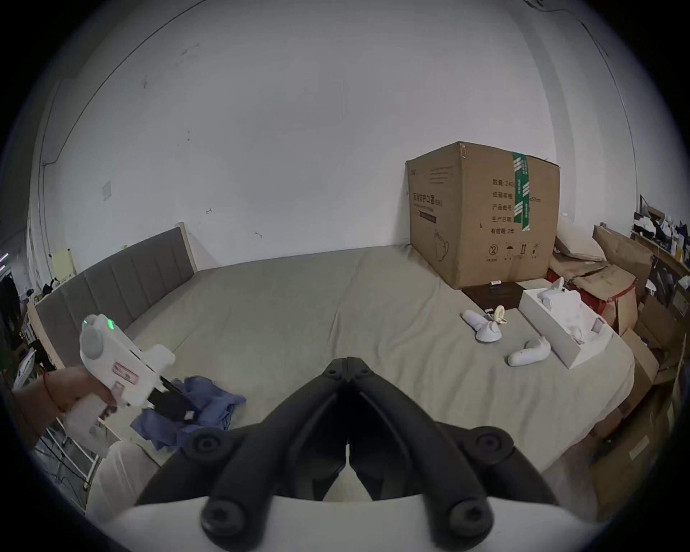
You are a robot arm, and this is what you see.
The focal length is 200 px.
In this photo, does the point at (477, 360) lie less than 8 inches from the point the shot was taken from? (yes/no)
No

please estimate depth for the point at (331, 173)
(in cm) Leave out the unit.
104.1

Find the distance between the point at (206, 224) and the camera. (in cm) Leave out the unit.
114.2

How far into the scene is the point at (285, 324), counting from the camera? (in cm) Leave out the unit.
57.4

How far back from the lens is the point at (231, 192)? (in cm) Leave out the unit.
106.7

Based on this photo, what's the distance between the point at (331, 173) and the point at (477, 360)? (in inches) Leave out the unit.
42.4

